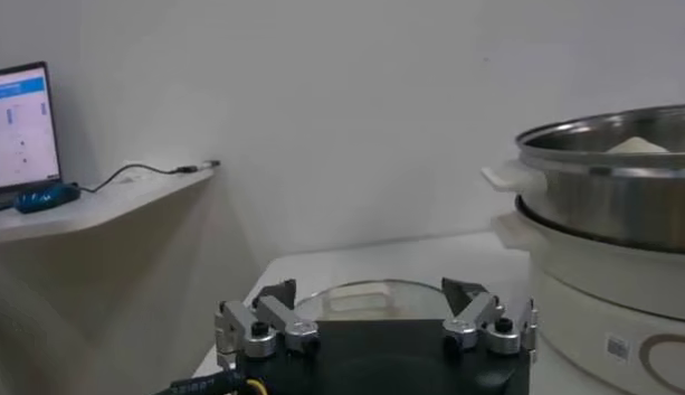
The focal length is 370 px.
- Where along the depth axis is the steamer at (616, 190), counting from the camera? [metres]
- 0.272 m
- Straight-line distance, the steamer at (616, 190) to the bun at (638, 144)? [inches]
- 6.9 in
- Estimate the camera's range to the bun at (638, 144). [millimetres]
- 392 mm
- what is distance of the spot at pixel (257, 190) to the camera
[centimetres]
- 77.0 cm
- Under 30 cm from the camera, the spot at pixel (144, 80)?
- Nope
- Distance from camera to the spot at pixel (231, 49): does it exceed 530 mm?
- Yep
